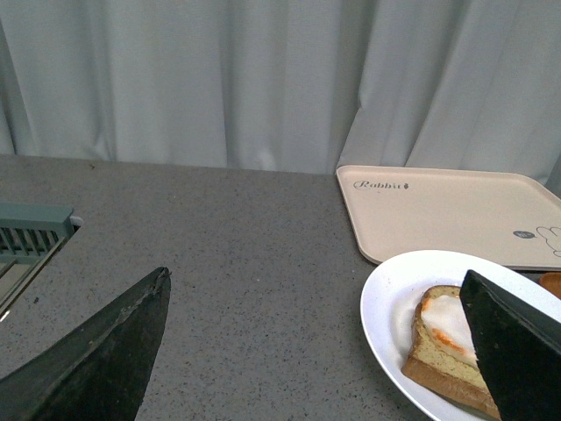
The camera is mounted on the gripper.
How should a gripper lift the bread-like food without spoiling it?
Grip it gently by its brown sides, so it isn't squashed and the topping stays in place.
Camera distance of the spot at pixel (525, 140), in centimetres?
63.4 centimeters.
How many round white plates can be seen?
One
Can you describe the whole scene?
A dark grey speckled surface stands in front of a pale grey curtain, with two black gripper fingers reaching in from the lower corners. On the right, a white plate holds a bread-like piece of food with a white and orange top, and a beige board or tray with rounded corners lies behind it. At the left edge there is a grey-green slotted object.
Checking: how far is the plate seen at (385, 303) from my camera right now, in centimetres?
36.9 centimeters.
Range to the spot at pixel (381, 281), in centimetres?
38.1 centimeters.
